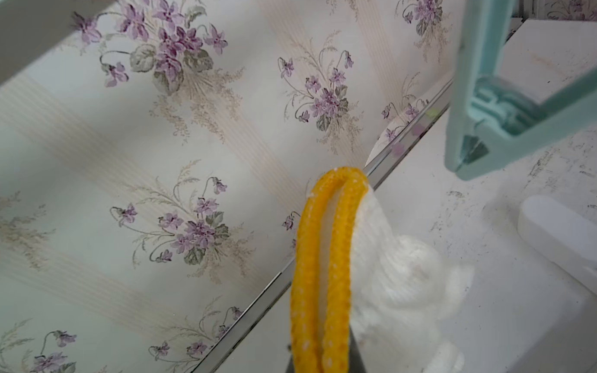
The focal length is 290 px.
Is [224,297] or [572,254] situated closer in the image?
[572,254]

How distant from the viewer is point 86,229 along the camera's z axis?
0.313 m

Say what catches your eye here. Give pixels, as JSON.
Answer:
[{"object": "yellow cuff", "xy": [324, 295]}, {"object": "teal clip", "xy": [496, 116]}]

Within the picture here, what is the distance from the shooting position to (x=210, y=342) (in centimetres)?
43.6

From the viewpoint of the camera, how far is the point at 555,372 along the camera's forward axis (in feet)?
0.758

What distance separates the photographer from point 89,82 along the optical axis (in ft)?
0.875

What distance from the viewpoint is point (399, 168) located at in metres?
0.422

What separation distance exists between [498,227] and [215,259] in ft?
1.127

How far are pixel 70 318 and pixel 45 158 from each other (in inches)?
6.44

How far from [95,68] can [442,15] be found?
47.4cm

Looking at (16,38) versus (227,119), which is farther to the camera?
(227,119)

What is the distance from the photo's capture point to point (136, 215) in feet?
1.090

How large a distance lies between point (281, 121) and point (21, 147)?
0.240 meters

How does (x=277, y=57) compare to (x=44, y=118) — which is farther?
(x=277, y=57)

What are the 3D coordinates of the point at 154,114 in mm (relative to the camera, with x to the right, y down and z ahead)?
(-142, -69, 302)

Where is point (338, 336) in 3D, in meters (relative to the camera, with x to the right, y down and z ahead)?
(0.010, 0.032, 0.068)

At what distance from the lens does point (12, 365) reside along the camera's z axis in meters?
0.328

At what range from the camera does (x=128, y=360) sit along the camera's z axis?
1.272ft
